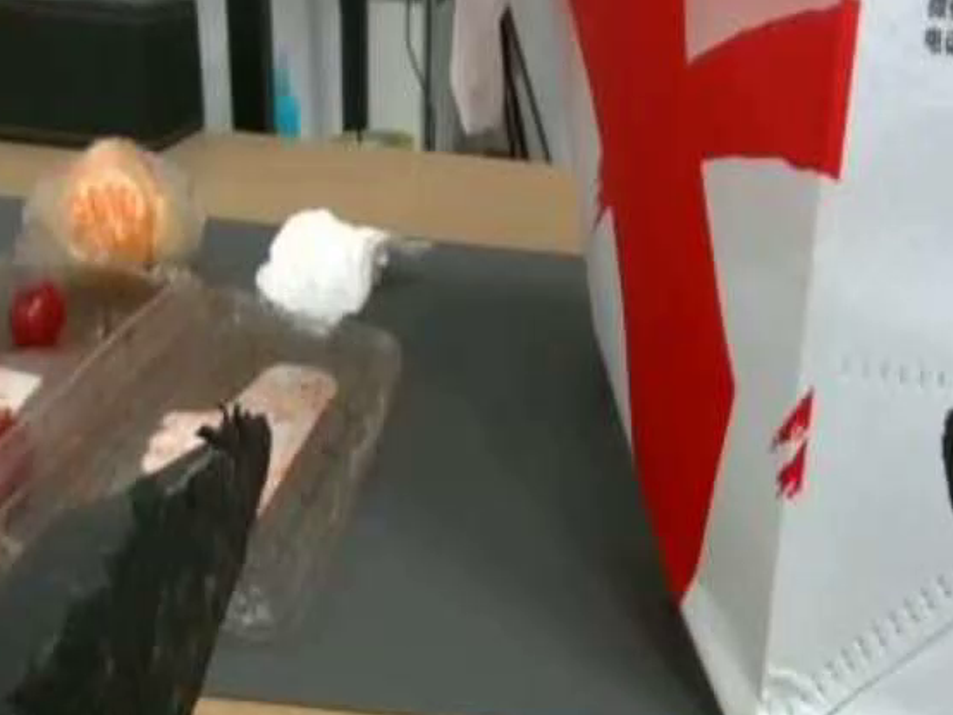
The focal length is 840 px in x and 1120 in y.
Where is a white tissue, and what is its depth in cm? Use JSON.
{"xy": [322, 265], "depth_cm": 50.3}
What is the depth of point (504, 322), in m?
0.495
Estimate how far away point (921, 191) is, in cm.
20.4
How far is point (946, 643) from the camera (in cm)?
23.5
